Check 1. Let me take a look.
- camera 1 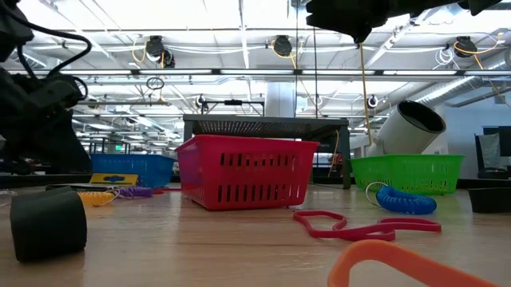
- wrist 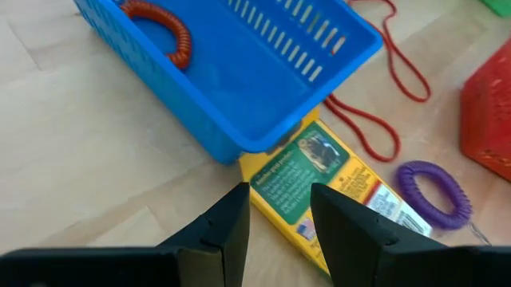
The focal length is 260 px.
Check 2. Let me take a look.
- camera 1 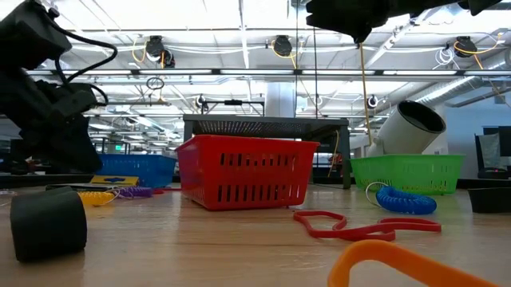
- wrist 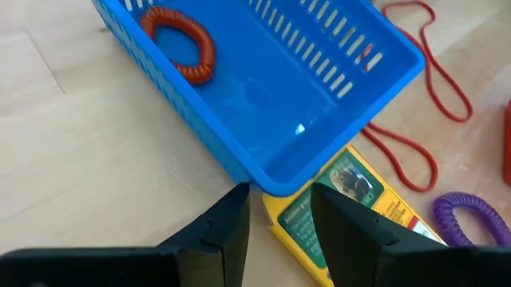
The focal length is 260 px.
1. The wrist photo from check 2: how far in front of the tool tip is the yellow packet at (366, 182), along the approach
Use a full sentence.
Looking down the gripper's axis, the fingertips are behind the yellow packet at (366, 182) by 3 centimetres.
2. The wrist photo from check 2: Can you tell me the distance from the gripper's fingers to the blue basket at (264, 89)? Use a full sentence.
The blue basket at (264, 89) is located 8 centimetres from the end effector's fingertips.
